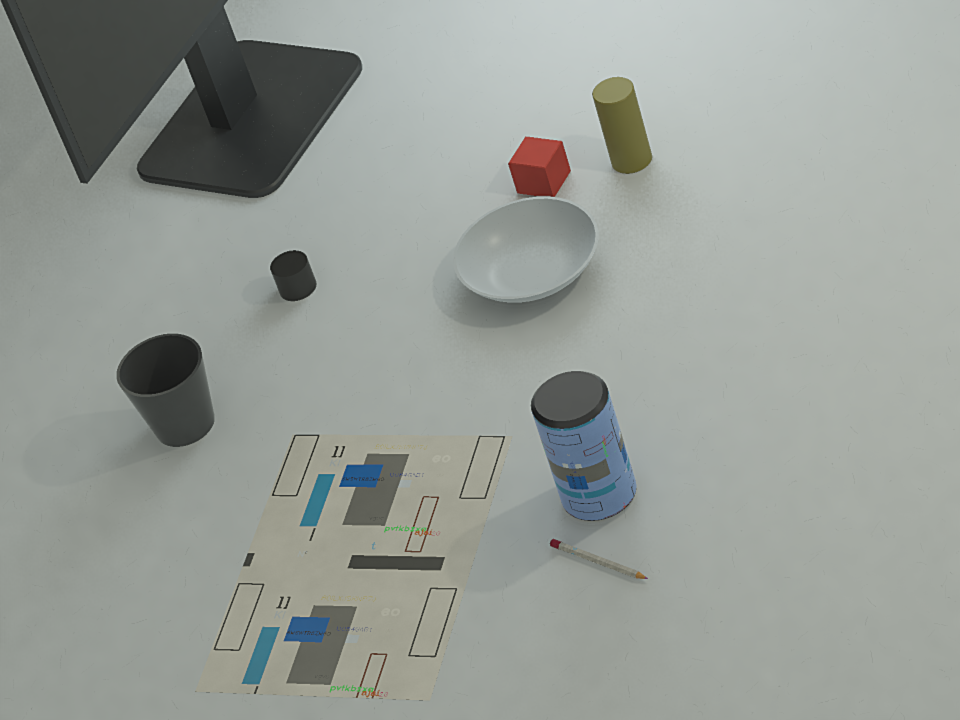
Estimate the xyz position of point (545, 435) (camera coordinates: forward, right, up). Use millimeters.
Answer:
(2511, 54, -62)

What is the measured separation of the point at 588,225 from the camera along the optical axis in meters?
2.809

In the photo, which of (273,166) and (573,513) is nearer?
(573,513)

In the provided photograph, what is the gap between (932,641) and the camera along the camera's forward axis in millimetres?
2389

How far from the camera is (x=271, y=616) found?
258.3 centimetres

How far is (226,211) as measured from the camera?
299.5cm

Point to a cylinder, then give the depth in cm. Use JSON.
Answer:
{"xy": [293, 275], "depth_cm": 285.0}

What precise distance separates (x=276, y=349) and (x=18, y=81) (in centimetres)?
58.7

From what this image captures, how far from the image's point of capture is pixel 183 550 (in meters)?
2.667

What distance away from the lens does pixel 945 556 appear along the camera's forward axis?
8.035 feet

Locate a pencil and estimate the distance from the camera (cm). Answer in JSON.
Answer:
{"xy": [596, 559], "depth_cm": 253.1}

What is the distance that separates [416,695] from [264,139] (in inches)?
30.34

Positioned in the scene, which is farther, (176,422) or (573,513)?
(176,422)

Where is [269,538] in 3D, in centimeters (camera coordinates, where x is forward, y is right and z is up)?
(265.1, -18.4, -15.6)

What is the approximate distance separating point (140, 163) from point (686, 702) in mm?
957

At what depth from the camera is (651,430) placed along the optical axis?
2.633 meters

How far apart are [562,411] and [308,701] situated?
0.318 metres

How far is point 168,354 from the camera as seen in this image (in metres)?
2.771
